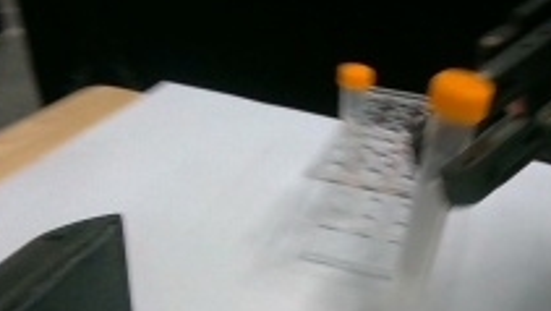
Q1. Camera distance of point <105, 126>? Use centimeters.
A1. 58.0 centimeters

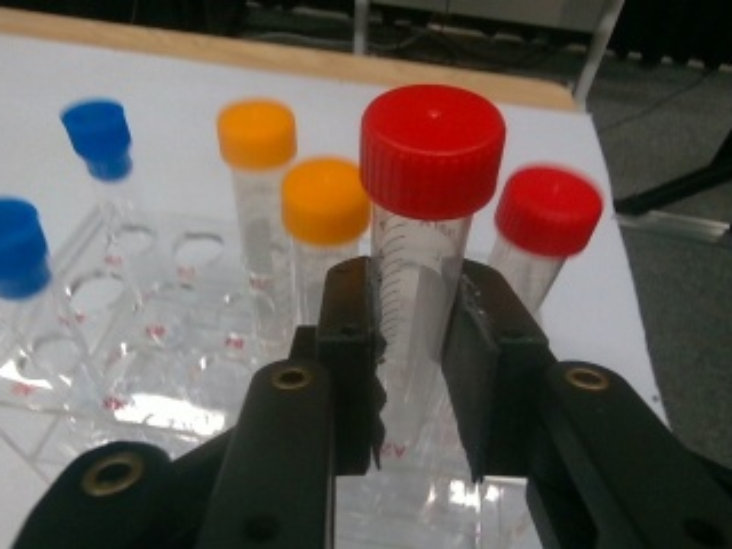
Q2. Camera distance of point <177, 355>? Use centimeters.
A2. 13.7 centimeters

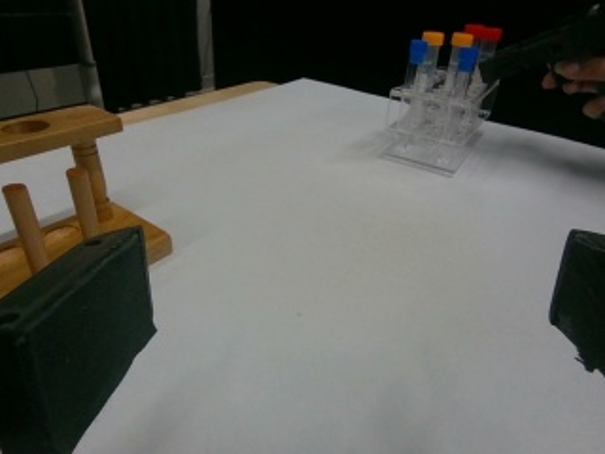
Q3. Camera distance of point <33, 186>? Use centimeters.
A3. 34.3 centimeters

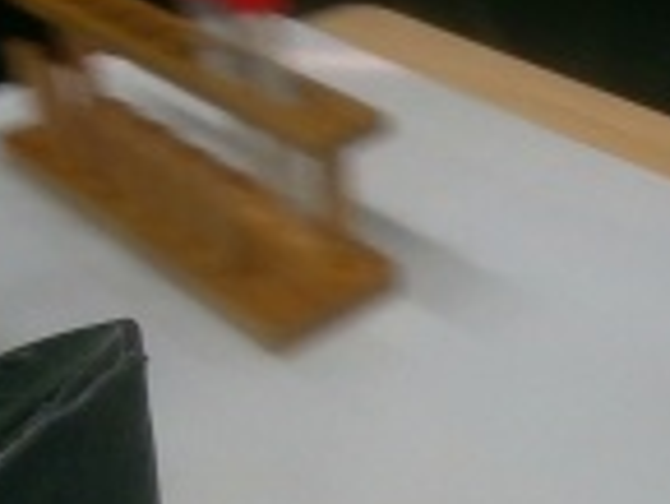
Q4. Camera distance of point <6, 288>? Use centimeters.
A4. 47.4 centimeters

